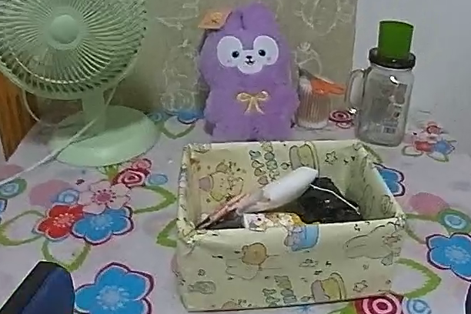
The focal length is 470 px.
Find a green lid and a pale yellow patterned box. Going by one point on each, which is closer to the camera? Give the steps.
Green lid: at (395, 38), depth ~ 66.9 cm
Pale yellow patterned box: at (289, 255), depth ~ 38.9 cm
Depths: 38.9 < 66.9
Closer to the camera: pale yellow patterned box
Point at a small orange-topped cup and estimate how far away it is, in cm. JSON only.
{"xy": [314, 105], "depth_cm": 76.1}
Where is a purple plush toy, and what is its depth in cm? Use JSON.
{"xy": [247, 82], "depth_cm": 68.8}
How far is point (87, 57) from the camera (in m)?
0.54
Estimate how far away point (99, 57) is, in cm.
55.1
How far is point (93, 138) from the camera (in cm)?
67.6
